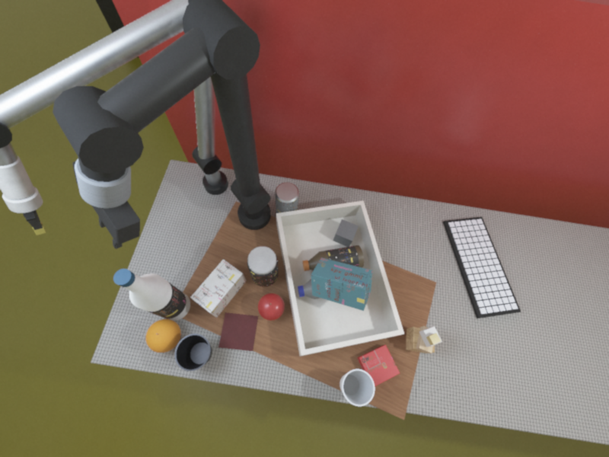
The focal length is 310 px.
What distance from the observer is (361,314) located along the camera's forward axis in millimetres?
846

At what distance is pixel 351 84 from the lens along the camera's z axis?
767 millimetres

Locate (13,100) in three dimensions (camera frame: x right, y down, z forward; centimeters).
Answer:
(-47.4, -20.9, 50.1)

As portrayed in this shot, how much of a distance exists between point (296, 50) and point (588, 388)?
1133mm

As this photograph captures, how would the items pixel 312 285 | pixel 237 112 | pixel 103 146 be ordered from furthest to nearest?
pixel 312 285 → pixel 237 112 → pixel 103 146

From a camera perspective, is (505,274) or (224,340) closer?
(224,340)

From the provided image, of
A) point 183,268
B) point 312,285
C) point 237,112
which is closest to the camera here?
point 237,112

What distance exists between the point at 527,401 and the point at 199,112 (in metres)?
1.08

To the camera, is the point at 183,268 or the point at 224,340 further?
the point at 183,268

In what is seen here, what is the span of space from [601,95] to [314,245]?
764 mm

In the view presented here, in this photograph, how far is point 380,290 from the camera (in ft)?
2.80

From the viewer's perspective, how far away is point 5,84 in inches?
80.10

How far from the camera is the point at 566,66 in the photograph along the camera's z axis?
0.65m

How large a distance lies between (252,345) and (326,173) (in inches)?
25.10

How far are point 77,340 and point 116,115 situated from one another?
1502 mm

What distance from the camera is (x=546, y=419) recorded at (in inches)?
30.53

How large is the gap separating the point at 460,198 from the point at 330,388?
0.82 meters

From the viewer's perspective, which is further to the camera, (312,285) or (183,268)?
(183,268)

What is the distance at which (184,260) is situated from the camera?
0.88 meters

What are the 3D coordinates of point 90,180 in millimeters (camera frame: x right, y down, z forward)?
(-301, -68, 433)

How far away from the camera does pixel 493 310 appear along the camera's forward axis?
0.86m

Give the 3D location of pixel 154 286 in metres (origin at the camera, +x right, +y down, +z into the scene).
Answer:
(-0.308, 0.118, 0.632)

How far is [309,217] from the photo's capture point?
0.92 m
